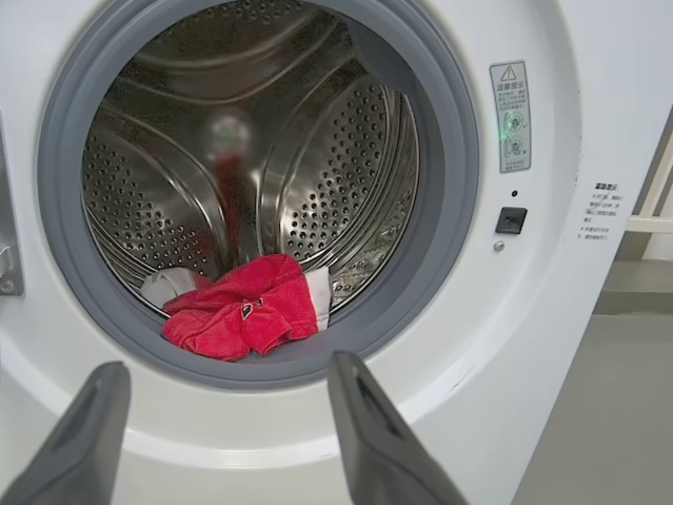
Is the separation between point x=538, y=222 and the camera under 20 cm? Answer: No.
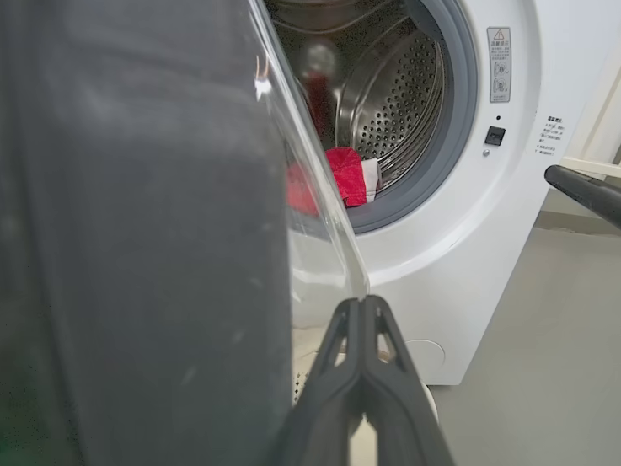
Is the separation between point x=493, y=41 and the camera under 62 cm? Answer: Yes.
